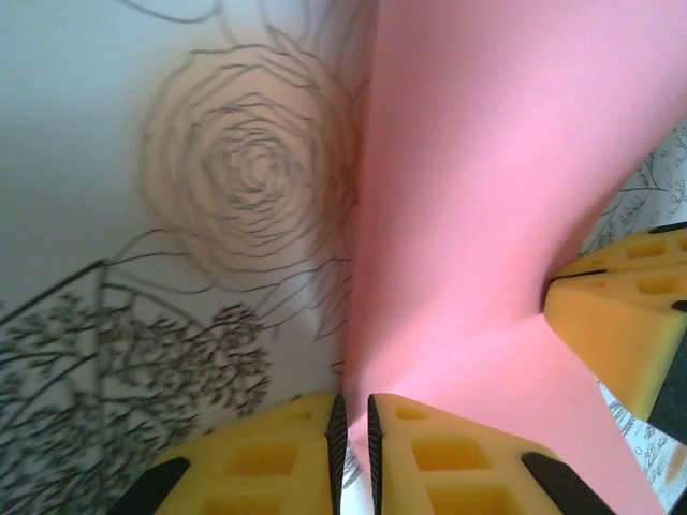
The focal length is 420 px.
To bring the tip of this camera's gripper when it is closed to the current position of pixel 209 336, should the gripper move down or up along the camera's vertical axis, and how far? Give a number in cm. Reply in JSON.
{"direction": "up", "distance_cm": 2.1}

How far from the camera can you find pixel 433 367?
111 millimetres

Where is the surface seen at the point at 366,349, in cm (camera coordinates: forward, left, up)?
(9.5, -0.4, -2.1)

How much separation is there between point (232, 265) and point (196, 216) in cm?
1.1

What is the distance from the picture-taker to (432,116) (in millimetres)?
88

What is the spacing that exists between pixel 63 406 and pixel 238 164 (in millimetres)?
46

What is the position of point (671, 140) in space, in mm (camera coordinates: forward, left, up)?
(165, -129, 47)

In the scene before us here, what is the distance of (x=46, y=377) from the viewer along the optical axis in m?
0.06

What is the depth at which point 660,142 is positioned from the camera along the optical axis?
0.526 ft

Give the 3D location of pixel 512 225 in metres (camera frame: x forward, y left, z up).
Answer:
(0.114, -0.045, 0.009)

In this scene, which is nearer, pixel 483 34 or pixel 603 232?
pixel 483 34

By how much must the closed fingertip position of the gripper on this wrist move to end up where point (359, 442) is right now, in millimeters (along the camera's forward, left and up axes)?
(7, -1, -10)

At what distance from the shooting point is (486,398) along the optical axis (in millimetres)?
130

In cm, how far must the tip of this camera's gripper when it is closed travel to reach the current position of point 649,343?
7.4

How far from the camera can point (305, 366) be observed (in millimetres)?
87

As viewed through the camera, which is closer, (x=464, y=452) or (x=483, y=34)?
(x=464, y=452)

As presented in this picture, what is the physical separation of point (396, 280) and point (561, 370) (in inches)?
3.99

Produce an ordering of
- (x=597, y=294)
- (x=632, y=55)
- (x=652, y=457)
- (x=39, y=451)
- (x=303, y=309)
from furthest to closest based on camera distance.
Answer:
(x=652, y=457) > (x=632, y=55) > (x=597, y=294) > (x=303, y=309) > (x=39, y=451)

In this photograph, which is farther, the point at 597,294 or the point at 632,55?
the point at 632,55

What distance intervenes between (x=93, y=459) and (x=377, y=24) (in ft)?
0.30

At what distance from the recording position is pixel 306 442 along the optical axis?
6.9 centimetres

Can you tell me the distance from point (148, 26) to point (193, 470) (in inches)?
2.52

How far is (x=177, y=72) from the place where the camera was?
6.1cm

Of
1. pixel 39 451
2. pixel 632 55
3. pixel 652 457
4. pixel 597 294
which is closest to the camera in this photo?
pixel 39 451

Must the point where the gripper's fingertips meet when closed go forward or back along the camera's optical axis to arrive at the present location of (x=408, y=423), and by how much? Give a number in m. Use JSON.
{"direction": "back", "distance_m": 0.020}

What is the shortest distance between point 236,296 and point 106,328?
0.068ft

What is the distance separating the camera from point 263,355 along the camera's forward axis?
80mm
